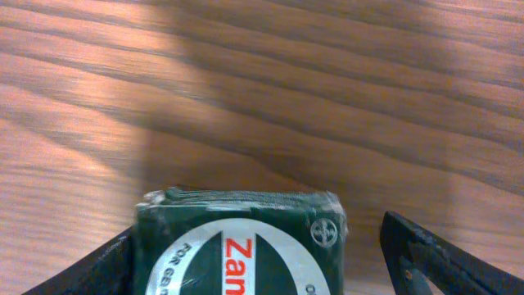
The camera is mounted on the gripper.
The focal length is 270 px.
Operator: Report fingertip-to-packet range. [mm]
Robot: roughly 24 millimetres
